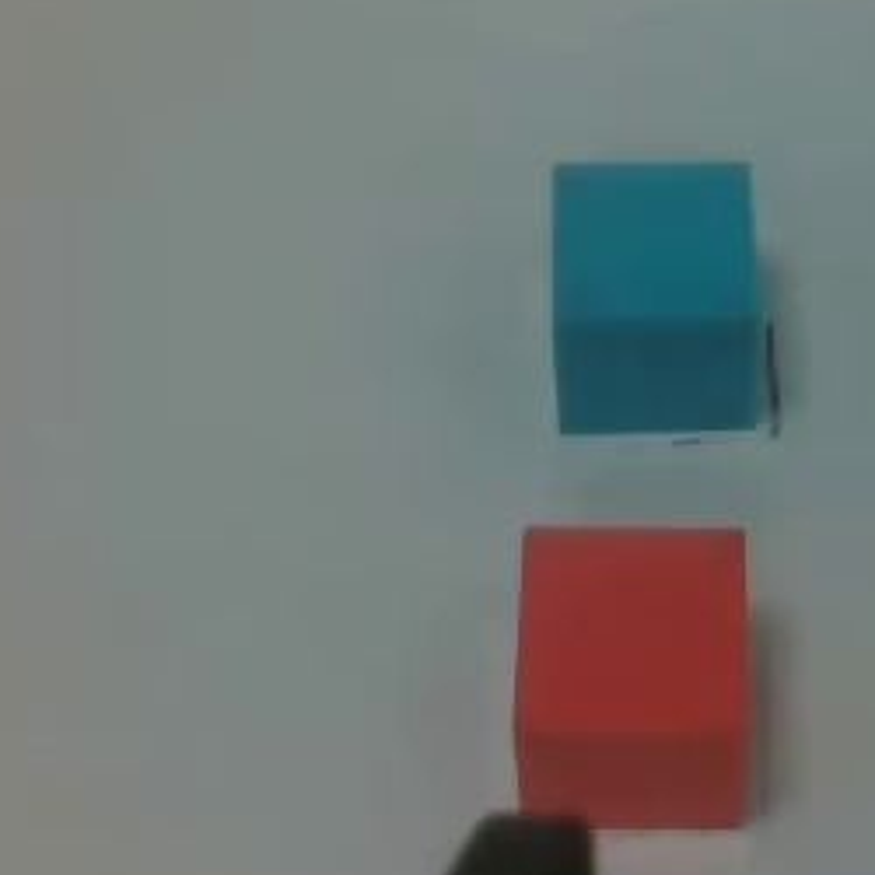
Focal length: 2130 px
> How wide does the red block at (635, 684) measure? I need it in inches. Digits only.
1.5
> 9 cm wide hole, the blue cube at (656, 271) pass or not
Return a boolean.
True
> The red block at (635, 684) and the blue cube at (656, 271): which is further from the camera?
blue cube
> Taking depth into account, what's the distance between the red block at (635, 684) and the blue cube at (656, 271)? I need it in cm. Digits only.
9.2
